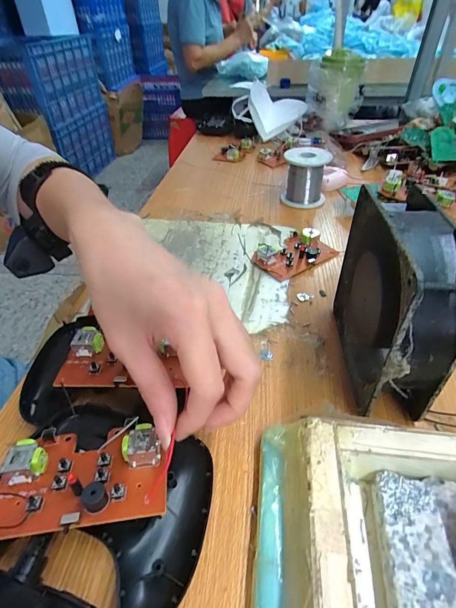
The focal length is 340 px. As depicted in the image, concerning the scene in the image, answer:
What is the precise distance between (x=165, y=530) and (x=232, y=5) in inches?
107.90

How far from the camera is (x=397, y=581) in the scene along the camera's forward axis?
151mm

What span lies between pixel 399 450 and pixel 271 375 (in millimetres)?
107

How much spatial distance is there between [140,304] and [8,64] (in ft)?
8.823

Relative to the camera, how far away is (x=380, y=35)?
1315 mm

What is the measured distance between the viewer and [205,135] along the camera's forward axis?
0.730m

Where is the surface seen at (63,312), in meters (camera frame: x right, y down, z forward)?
(-0.435, 0.023, 0.903)

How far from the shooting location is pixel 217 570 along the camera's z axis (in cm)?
17.6

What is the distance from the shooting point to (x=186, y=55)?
149.1 centimetres

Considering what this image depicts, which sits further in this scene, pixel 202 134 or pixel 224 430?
pixel 202 134

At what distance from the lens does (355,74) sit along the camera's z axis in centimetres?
65.5

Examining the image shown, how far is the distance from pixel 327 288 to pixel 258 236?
116mm

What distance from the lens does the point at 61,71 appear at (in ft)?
6.994

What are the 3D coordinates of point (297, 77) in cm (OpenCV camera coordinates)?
(21.3, -69.1, 104.4)

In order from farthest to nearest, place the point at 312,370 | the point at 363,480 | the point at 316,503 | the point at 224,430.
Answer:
the point at 312,370 > the point at 224,430 > the point at 363,480 > the point at 316,503

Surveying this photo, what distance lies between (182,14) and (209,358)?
1760mm

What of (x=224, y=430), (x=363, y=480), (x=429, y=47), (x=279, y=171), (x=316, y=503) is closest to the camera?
(x=316, y=503)

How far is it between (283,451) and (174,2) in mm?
1853

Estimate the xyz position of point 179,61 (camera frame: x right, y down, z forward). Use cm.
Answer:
(-21.4, -106.8, 150.4)

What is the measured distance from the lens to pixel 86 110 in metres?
2.380

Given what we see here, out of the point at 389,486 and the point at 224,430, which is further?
the point at 224,430

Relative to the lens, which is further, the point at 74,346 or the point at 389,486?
the point at 74,346

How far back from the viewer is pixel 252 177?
22.56 inches
